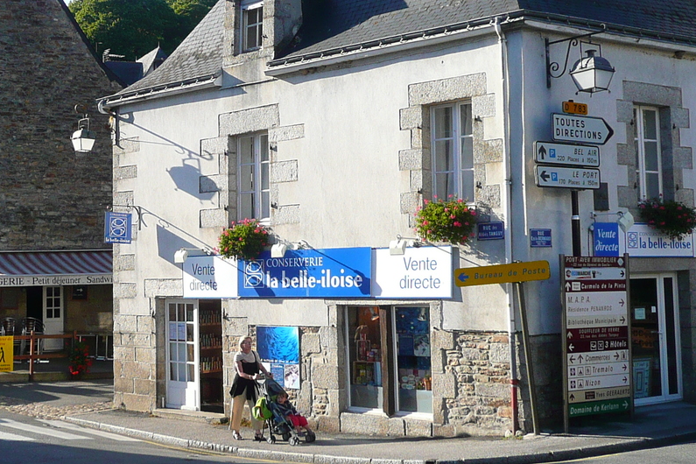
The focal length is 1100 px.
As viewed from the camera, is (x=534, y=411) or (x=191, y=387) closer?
(x=534, y=411)

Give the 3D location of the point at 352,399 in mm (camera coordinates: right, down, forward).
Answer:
(46, 2298, 15352)

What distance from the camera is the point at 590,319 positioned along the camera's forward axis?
13.9 metres

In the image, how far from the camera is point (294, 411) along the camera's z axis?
14.3m

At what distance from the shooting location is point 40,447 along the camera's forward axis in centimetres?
1393

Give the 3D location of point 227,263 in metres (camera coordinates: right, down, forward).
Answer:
(-1.83, 0.48, 16.60)

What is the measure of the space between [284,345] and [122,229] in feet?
12.9

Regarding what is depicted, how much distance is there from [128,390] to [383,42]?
7723 millimetres

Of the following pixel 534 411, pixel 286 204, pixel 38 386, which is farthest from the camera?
pixel 38 386

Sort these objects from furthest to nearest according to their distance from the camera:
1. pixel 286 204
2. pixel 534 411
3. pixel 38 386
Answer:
1. pixel 38 386
2. pixel 286 204
3. pixel 534 411

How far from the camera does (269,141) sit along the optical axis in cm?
1622

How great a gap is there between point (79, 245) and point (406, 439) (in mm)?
16030

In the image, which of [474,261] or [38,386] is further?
[38,386]

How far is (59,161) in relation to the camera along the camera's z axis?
27.9 m

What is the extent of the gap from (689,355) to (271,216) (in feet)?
20.1

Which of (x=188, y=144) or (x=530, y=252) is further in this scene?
(x=188, y=144)

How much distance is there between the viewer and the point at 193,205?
17265 millimetres

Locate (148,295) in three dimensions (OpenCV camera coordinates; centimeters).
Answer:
(-331, 105, 1810)

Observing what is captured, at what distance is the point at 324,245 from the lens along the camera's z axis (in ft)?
50.6

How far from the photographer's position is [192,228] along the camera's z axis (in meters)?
17.3

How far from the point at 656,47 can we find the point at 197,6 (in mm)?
41045

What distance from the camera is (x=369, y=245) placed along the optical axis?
1485 cm

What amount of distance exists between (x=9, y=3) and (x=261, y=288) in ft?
48.3
